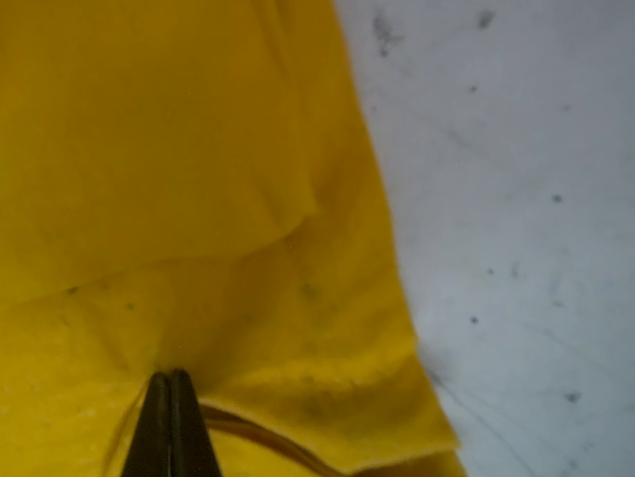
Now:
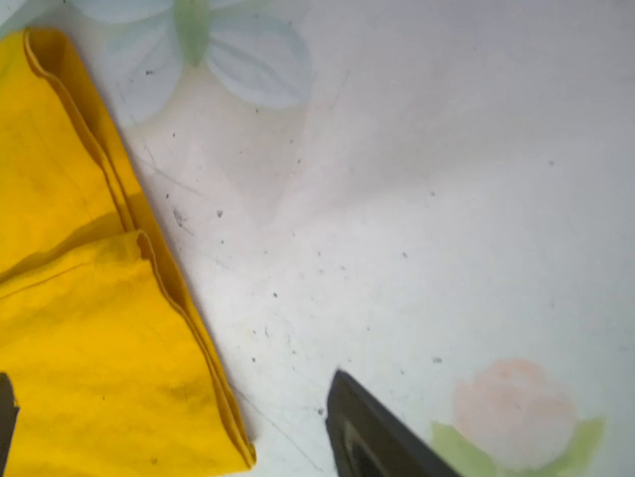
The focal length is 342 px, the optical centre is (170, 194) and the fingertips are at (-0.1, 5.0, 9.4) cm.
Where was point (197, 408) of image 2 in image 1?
[372, 427]
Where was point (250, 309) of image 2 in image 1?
[494, 228]
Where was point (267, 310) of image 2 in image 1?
[527, 229]
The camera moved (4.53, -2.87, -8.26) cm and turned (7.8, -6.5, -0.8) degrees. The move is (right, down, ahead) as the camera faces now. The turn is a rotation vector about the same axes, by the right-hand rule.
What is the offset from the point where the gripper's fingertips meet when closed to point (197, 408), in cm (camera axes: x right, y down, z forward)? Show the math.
Match in image 1: (372, 427)
Lens distortion: small
Corrected for the turn = (372, 427) rotated by (-7.8, 6.5, 0.8) degrees = (453, 532)
Shift in x = 453 − 197 = 256 px
Pixels from centre = 453 − 170 = 283 px
Depth = (focal length × move right − pixels from centre × move ahead) ÷ shift = (342 × 4.53 − 283 × (-8.26)) ÷ 256 = (1549.26 − (-2337.58)) ÷ 256 = 3886.84 ÷ 256 = 15.2 cm
Right of the camera ≈ 1.2 cm
Down from the camera ≈ 8.8 cm
From the fingertips = (right, down, depth) − fingertips = (1.2, 8.8, 15.2) − (-0.1, 5.0, 9.4) = (1.3, 3.8, 5.8) cm
Between the fingers? no
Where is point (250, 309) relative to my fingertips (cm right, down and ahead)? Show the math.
Match in image 1: (494, 228)
Lens distortion: small
Corrected for the turn = (494, 228) rotated by (-7.8, 6.5, 0.8) degrees = (586, 289)
Shift in x = 586 − 250 = 336 px
Pixels from centre = 586 − 170 = 416 px
Depth = (focal length × move right − pixels from centre × move ahead) ÷ shift = (342 × 4.53 − 416 × (-8.26)) ÷ 336 = (1549.26 − (-3436.16)) ÷ 336 = 4985.42 ÷ 336 = 14.8 cm
Right of the camera ≈ 3.5 cm
Down from the camera ≈ 4.6 cm
From the fingertips = (right, down, depth) − fingertips = (3.5, 4.6, 14.8) − (-0.1, 5.0, 9.4) = (3.6, -0.4, 5.4) cm
Between the fingers? no
